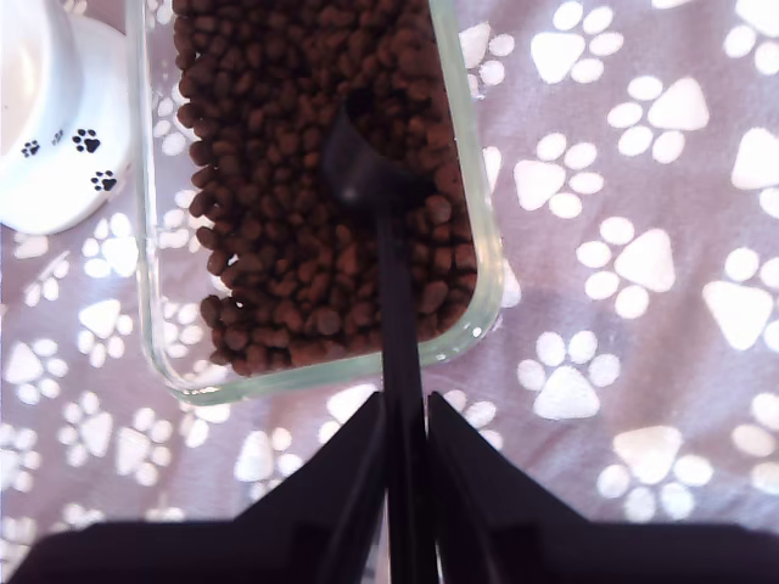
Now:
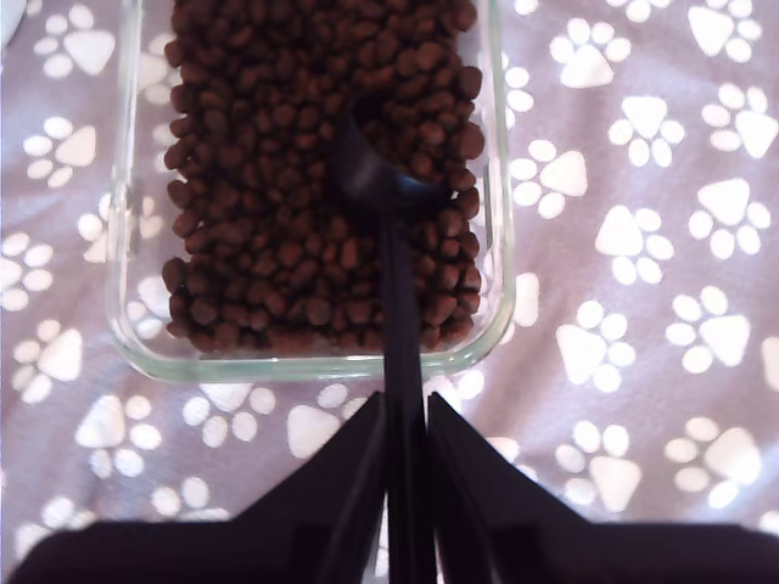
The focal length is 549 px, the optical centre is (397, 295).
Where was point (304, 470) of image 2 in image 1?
on the gripper
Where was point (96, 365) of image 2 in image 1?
[241, 404]
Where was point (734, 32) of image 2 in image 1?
out of view
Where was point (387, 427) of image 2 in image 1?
on the gripper
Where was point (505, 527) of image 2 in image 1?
on the gripper
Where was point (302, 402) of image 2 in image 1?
hidden
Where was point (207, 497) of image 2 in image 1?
hidden
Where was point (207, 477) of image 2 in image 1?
hidden
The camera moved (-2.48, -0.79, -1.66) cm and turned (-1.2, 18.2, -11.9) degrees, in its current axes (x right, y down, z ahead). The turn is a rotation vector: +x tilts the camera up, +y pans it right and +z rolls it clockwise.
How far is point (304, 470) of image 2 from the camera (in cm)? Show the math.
Same point in image 1: it moves with the camera, so can't triangulate
Estimated depth ≈ 9.3 cm
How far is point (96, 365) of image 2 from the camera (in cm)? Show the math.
Same point in image 1: (241, 404)
Lens distortion: small
With the camera's turn undone = (241, 404) rotated by (1.2, -18.2, 11.9) degrees = (5, 349)
Disparity in x = 5 - 96 = -91 px
Pixels from centre = 5 - 397 = -392 px
Depth = (focal length * move right - pixels from centre * move ahead) / disparity = (549 * (-2.48) - (-392) * (-1.66)) / (-91) = (-1361.52 - 650.72) / (-91) = -2012.24 / (-91) = 22.1 cm
